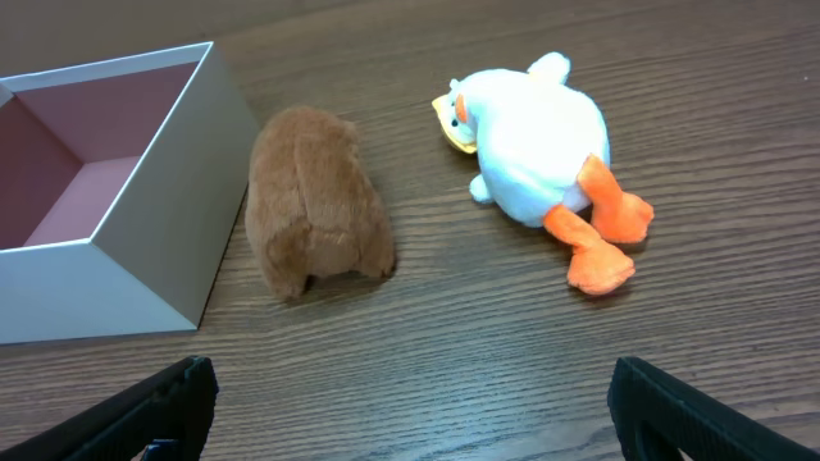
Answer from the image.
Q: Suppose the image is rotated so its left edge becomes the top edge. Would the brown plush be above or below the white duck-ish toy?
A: Above.
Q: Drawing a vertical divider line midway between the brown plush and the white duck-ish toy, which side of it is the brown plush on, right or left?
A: Left.
